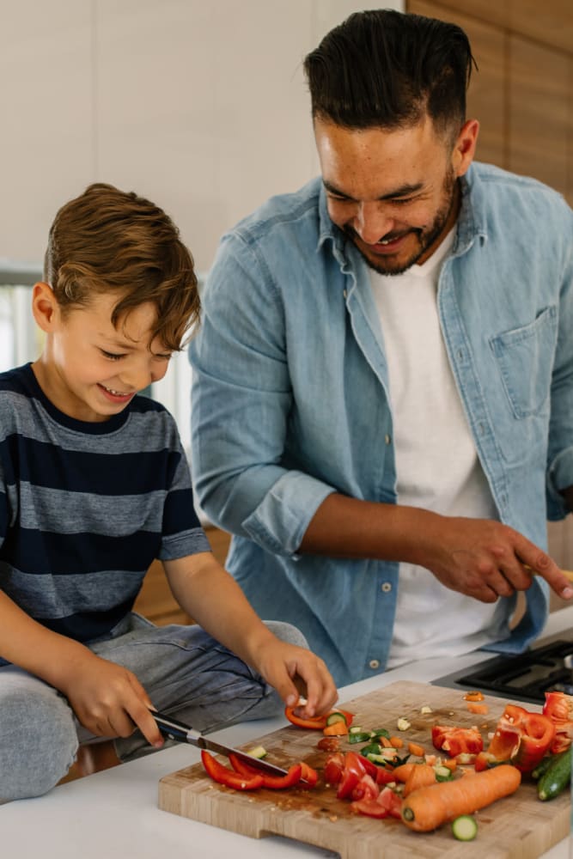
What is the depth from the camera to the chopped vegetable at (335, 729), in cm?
116.1
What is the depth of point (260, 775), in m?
1.018
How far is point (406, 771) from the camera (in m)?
1.022
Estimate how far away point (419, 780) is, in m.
0.991
